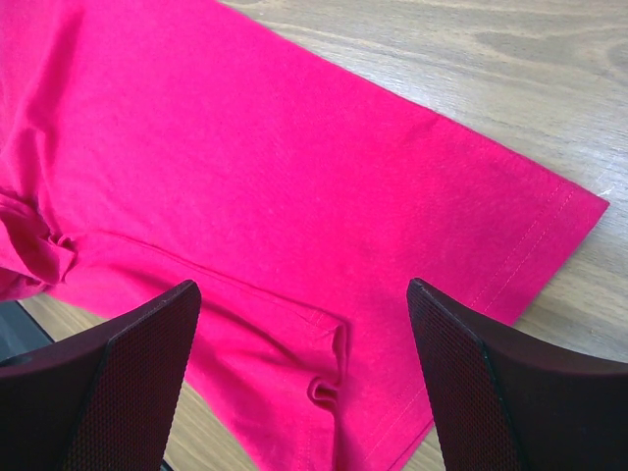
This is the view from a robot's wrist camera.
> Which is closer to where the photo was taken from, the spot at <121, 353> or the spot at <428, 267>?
spot at <121, 353>
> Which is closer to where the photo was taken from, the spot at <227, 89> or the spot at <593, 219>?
spot at <593, 219>
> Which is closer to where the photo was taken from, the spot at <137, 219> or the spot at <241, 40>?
spot at <241, 40>
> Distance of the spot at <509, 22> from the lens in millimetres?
184
